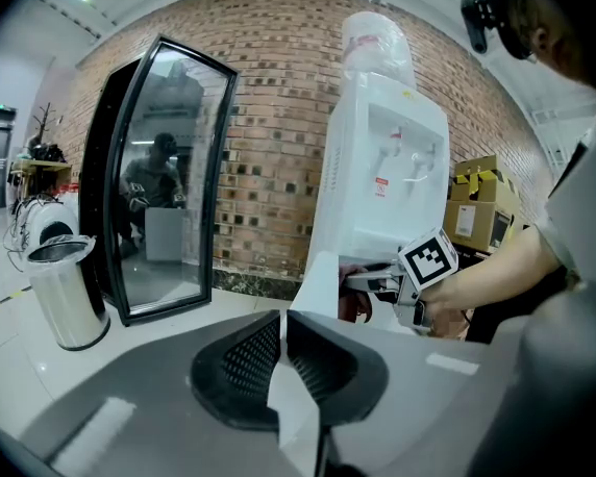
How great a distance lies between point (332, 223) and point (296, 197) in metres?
0.373

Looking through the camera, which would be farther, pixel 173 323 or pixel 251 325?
pixel 173 323

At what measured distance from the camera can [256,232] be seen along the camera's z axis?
72.9cm

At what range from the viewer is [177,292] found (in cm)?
52.5

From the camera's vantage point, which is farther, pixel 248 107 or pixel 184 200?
pixel 248 107

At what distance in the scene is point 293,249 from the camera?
75.5cm

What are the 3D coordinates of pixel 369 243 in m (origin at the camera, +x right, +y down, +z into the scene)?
(0.156, 0.011, 0.330)

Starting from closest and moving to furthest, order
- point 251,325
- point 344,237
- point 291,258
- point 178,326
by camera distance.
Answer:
point 251,325 < point 344,237 < point 178,326 < point 291,258

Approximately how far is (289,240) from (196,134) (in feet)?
1.935

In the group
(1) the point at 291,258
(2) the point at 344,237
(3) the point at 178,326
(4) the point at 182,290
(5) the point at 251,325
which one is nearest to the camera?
(5) the point at 251,325

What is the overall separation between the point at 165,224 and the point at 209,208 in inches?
7.12

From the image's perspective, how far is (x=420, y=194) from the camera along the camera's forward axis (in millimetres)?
349

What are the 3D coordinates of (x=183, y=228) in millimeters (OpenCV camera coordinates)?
(-429, -35, 504)

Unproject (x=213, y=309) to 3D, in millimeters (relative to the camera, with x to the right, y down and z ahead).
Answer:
(-363, 314, 593)

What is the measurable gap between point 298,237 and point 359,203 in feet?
1.488

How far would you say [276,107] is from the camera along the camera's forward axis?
60.8 cm

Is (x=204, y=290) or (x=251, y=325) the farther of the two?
(x=204, y=290)

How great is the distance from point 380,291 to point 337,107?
52.5 cm

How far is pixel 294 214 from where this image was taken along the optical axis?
0.721 metres

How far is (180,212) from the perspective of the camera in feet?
1.587

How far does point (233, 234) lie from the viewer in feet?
2.377

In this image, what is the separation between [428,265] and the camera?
0.616 ft

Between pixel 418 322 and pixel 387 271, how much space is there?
9.7 centimetres
